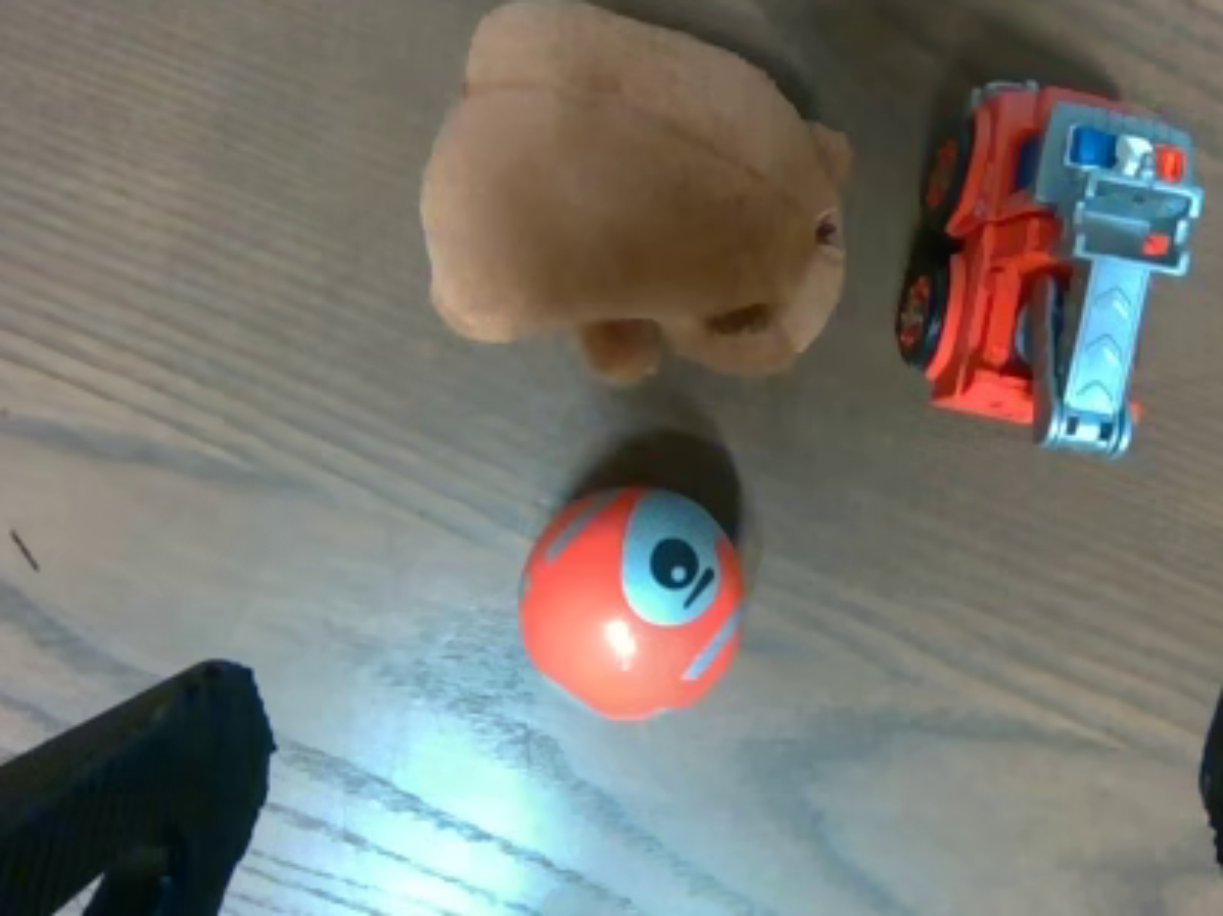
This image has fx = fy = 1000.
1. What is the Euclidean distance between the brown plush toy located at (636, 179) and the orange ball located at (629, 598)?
97 millimetres
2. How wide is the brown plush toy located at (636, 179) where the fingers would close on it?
101 millimetres
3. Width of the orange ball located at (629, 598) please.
55 millimetres
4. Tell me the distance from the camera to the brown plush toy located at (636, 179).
214 millimetres
